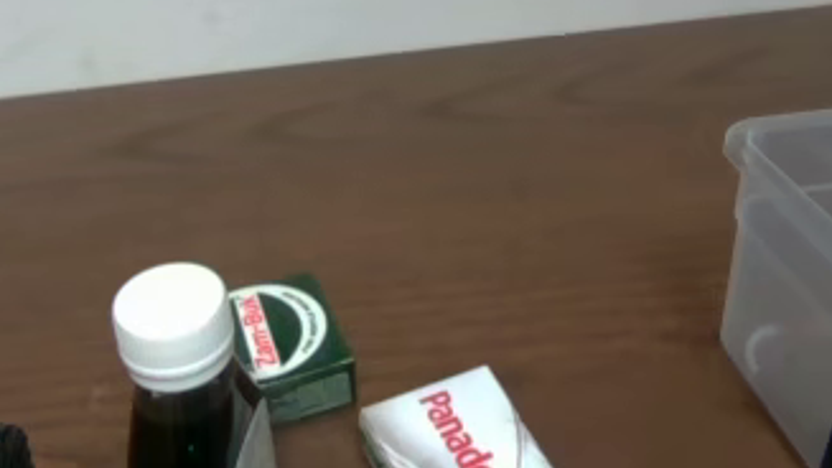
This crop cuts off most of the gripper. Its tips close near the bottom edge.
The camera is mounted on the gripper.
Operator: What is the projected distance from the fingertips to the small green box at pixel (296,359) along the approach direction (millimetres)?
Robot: 179 millimeters or so.
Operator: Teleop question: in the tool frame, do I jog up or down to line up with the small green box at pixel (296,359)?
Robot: The gripper should go down.
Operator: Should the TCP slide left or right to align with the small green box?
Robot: Hmm, left.
